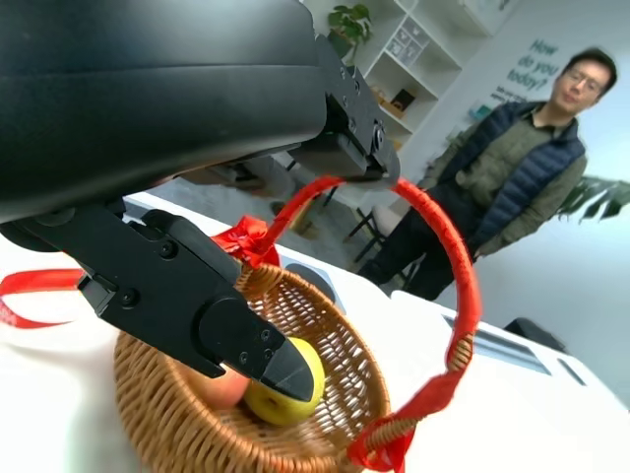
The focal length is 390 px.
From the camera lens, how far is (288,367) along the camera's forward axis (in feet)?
0.407

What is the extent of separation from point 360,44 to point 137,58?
4.094 meters

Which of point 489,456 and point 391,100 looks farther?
point 391,100

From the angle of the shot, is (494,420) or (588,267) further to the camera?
(588,267)

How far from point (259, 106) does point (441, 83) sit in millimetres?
4182

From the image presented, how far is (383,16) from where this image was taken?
3580 millimetres

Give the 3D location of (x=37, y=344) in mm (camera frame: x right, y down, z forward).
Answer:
(-187, 72, 256)

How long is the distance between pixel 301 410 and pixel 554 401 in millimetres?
690

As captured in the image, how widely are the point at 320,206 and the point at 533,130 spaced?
2230 millimetres

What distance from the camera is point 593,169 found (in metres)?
2.527

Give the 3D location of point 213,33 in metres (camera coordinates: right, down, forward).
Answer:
(-0.019, -0.037, 0.070)

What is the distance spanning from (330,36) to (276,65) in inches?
154.41

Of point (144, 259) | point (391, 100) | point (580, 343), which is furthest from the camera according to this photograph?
point (391, 100)

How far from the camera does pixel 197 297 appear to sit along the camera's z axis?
9.9 centimetres

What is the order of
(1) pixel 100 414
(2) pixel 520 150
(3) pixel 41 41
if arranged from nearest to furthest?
(3) pixel 41 41 < (1) pixel 100 414 < (2) pixel 520 150

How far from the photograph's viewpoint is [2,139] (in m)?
0.051

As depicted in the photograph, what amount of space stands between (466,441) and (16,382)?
1.460ft

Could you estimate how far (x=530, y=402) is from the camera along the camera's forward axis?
0.665 m

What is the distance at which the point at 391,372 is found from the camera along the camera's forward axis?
0.479 meters

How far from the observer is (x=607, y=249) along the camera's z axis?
2.305m

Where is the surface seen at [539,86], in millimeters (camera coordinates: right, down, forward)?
(1703, -1166, 2999)

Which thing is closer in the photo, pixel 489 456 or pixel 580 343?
pixel 489 456

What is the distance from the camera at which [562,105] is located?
5.085 feet
